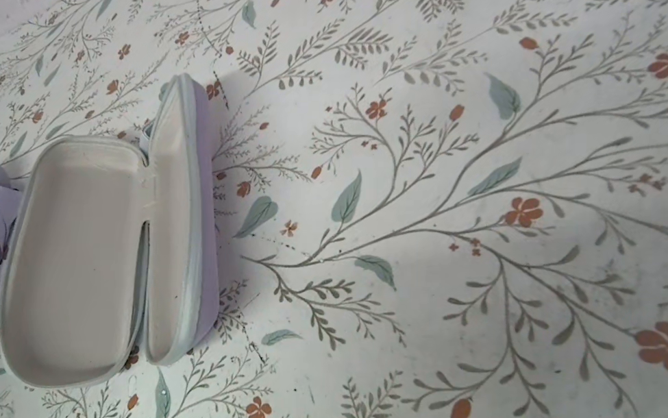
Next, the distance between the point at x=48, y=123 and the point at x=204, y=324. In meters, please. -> around 0.339 meters
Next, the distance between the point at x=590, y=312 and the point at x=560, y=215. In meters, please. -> around 0.046 meters
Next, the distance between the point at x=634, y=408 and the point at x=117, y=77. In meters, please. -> around 0.447 meters
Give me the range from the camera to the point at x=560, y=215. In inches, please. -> around 9.4 inches
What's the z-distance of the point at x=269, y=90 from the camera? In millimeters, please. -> around 346 millimeters
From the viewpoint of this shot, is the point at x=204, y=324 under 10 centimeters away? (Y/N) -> N
